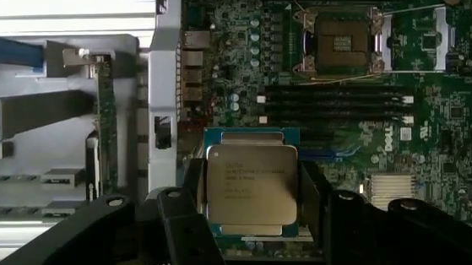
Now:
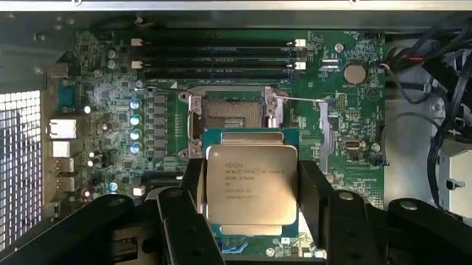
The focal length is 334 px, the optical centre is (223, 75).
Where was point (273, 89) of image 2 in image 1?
[378, 9]
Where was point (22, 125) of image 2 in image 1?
hidden
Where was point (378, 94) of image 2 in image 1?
[471, 16]
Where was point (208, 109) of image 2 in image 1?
[320, 27]
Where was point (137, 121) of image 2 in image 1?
[257, 37]
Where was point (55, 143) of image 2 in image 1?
[189, 53]
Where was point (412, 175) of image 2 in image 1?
out of view
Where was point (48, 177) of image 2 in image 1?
[182, 84]
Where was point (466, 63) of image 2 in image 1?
out of view
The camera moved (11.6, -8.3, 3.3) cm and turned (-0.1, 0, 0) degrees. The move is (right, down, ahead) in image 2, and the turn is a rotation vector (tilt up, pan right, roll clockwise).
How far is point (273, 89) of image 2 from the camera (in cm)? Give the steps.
Match in image 1: (378, 9)
Lens distortion: small
With the camera's turn undone = (378, 9) rotated by (0.1, 0, 0) degrees = (378, 8)
Parallax in x = 378 - 273 = 105 px
Pixels from centre = 378 - 223 = 155 px
Depth = (focal length * move right - pixels from centre * move ahead) / parallax = (334 * 11.6 - 155 * 3.3) / 105 = (3874.4 - 511.5) / 105 = 3362.9 / 105 = 32.0 cm
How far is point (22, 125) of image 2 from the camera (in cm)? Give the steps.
Match in image 1: hidden, so can't triangulate
Depth ~ 25.8 cm
